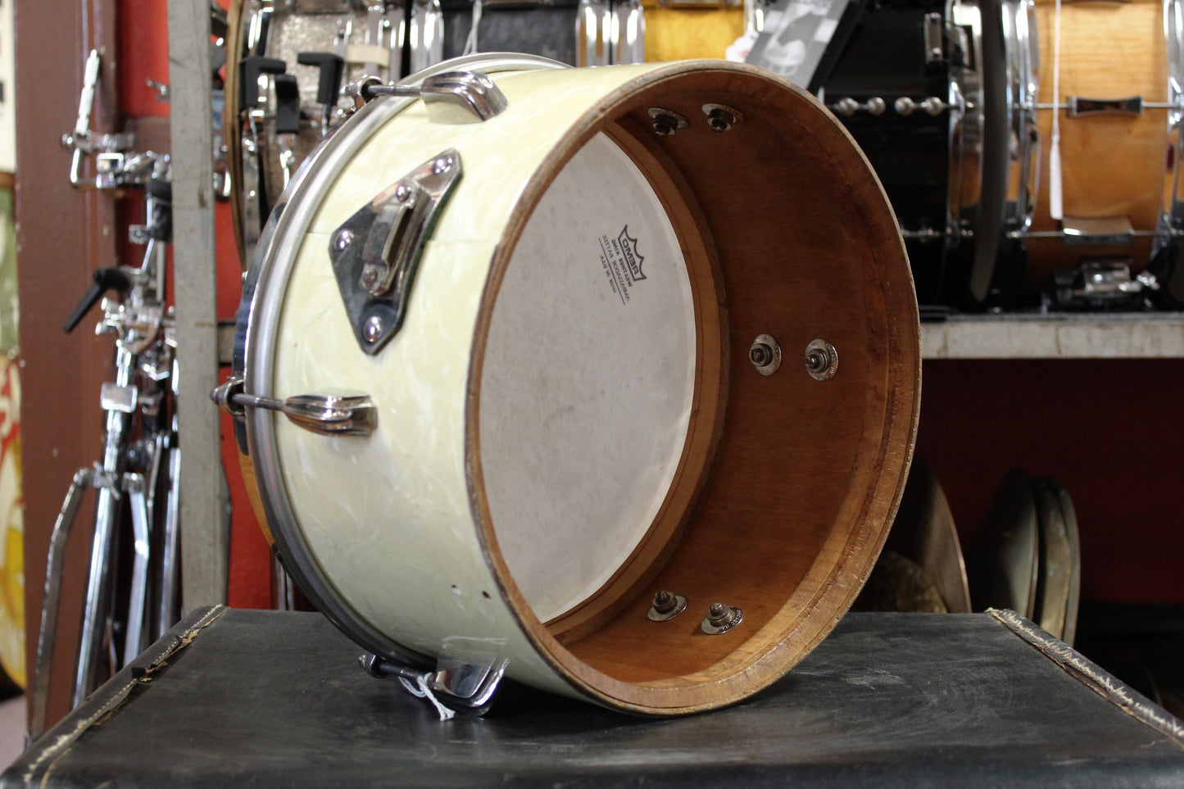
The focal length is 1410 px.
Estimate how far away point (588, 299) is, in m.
0.824
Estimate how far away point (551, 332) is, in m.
0.799
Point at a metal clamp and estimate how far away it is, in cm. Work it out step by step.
Position in the image: (388, 247)
Endpoints: (358, 342), (450, 148)
Span in the image = √((450 − 358)² + (342 − 148)²) = 215 px
Physical span ≈ 10.5 cm
Distance = focal length × physical span / span in the image = 1410 × 10.5 / 215 = 68.9 cm
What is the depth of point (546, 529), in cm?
82.0
